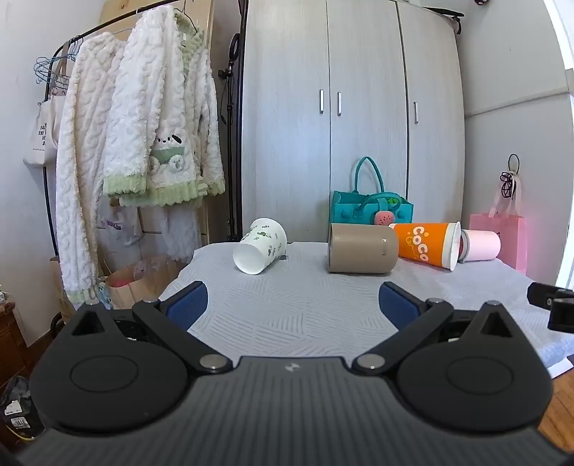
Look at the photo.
does moving the teal felt bag at (349,208) to the orange cup at (429,243) mean bringing it closer to the camera or farther from the camera?
closer
If the beige MINISO cup at (357,248) were pushed to the teal felt bag at (349,208), would it move closer to the viewer or farther from the viewer?
farther
Can you confirm whether the beige MINISO cup at (357,248) is wider than 4.7 inches? Answer yes or no.
no
